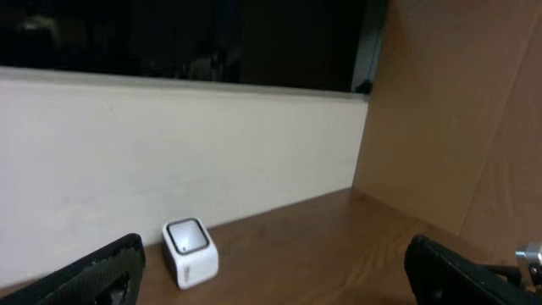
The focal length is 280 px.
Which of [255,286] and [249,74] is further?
[249,74]

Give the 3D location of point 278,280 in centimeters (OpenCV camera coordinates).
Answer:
(1.0, 27.5, 59.1)

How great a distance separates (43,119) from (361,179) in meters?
1.01

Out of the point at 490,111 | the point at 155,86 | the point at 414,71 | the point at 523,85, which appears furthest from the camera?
the point at 414,71

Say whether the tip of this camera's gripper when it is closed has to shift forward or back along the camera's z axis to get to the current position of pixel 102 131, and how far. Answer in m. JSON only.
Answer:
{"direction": "forward", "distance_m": 0.412}

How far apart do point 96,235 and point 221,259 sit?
262 millimetres

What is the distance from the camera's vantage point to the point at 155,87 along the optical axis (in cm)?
55.2

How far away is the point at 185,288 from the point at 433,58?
3.128 ft

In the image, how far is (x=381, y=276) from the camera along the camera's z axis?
2.141ft

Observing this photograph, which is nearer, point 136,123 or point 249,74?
point 136,123

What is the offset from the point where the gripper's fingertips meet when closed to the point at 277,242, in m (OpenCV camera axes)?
(0.011, 0.201, 0.623)

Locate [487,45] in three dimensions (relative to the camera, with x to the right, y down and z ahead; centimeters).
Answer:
(60.3, -30.3, 76.7)

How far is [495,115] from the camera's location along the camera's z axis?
0.77 metres

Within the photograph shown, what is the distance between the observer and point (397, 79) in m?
0.97

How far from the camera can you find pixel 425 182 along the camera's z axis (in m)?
0.94

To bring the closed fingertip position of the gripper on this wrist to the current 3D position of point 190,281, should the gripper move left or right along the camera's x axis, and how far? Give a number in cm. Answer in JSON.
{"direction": "left", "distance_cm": 16.2}

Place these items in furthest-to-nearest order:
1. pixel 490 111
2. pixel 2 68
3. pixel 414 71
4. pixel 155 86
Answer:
pixel 414 71, pixel 490 111, pixel 155 86, pixel 2 68

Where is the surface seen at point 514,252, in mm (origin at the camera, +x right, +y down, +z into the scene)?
(679, 279, 767)

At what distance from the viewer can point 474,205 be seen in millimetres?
833

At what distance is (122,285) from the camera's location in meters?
0.09

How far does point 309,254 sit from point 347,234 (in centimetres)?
17.5

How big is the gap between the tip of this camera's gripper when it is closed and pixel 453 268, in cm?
5.4

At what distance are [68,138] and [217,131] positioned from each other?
29.4 cm

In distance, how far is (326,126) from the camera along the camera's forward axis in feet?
3.06

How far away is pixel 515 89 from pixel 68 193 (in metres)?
1.08

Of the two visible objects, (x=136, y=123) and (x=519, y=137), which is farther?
(x=519, y=137)

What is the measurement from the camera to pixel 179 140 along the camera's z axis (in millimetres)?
611
